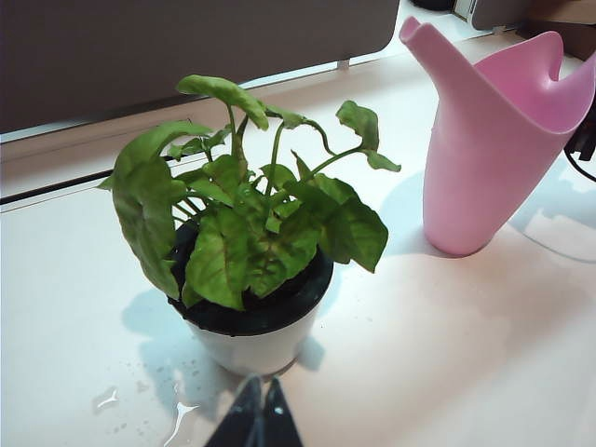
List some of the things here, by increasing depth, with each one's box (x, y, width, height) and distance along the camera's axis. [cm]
- green potted plant: [101, 75, 299, 298]; 22.6 cm
- pink watering can: [400, 18, 196, 237]; 33.8 cm
- black cable: [0, 156, 173, 49]; 56.4 cm
- dark gray desk divider: [0, 0, 399, 133]; 56.7 cm

